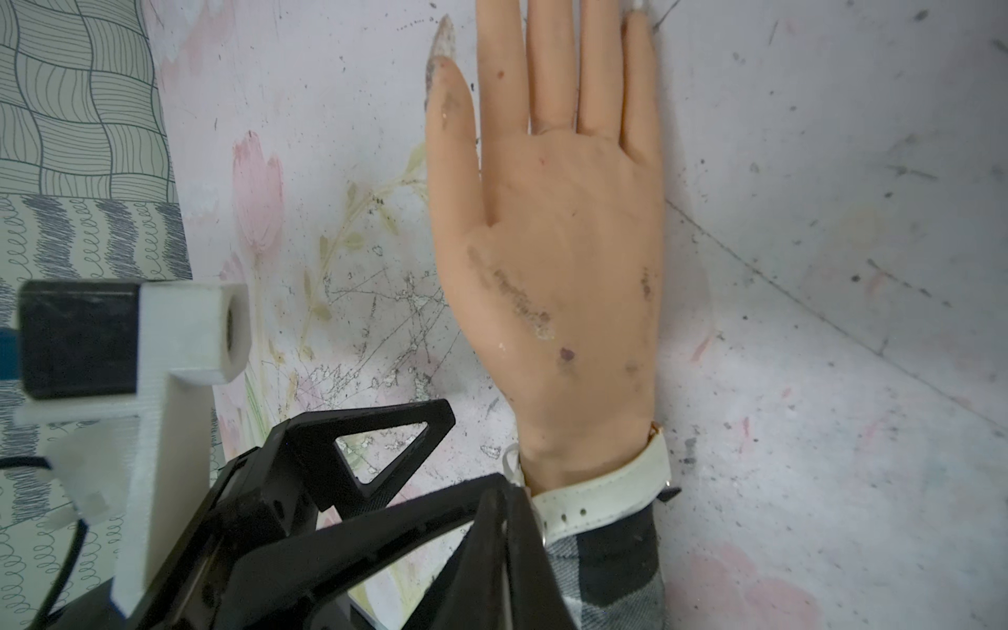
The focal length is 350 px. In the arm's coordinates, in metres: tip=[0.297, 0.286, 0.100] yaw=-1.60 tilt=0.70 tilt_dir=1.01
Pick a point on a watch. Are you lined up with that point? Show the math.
Watch: at (606, 493)
Where the gripper would land, going straight down: (558, 454)
Error right in the picture ≈ 0.014 m
Error up in the picture ≈ -0.013 m
Picture right, in the arm's axes = (cos(yaw), sin(yaw)) = (cos(-1.60), sin(-1.60)) = (-0.029, -1.000)
Picture up, in the arm's axes = (-sin(yaw), cos(yaw)) = (1.000, -0.029)
Move = error right * picture right + error up * picture up = 0.014 * (-0.029, -1.000) + (-0.013) * (1.000, -0.029) = (-0.013, -0.014) m
Goal = tip + move = (0.297, 0.286) + (-0.013, -0.014) = (0.284, 0.272) m
Distance to move = sqrt((-0.013)^2 + (-0.014)^2) = 0.019 m
Lined up (within 0.02 m)? 0.019 < 0.02, so yes
